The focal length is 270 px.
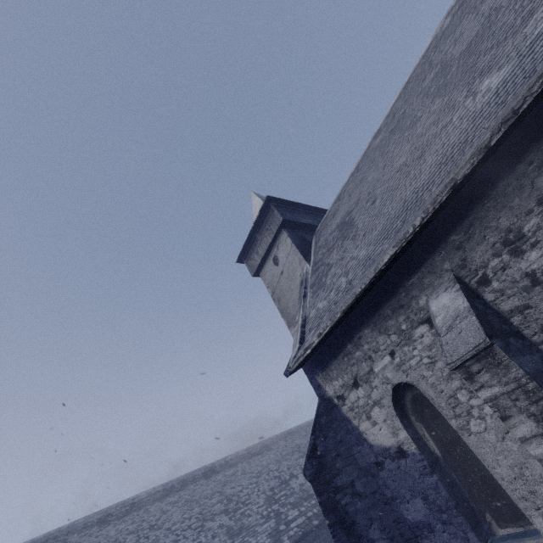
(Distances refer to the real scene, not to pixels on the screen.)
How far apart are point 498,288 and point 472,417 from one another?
2230mm

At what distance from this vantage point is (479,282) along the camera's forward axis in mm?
4531

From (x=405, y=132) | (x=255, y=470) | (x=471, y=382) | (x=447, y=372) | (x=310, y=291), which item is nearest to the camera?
(x=471, y=382)

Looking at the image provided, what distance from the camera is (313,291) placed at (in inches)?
380

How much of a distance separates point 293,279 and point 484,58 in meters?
8.92

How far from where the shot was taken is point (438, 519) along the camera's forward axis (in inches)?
198

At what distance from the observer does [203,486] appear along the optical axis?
19.5 meters

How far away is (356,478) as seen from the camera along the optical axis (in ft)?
20.1

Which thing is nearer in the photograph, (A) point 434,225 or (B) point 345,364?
(A) point 434,225

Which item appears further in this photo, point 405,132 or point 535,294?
point 405,132

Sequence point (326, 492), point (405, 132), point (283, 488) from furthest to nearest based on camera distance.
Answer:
1. point (283, 488)
2. point (405, 132)
3. point (326, 492)

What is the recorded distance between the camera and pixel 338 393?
696 cm

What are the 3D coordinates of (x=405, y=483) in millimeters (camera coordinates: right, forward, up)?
(2732, 5516, -4300)

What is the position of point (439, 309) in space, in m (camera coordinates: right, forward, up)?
(2.87, 4.65, -0.65)

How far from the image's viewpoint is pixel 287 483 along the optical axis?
63.2 feet

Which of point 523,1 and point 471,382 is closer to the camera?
point 471,382

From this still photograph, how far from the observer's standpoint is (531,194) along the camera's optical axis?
4.02 metres

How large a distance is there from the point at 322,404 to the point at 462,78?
328 inches

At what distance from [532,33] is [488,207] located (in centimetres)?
293

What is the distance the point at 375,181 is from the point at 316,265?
3.70m

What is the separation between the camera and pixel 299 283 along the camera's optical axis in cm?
1127

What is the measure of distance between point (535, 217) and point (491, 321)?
1663 millimetres

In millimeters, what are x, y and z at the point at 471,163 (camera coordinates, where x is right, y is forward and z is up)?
(3076, 4180, 1665)
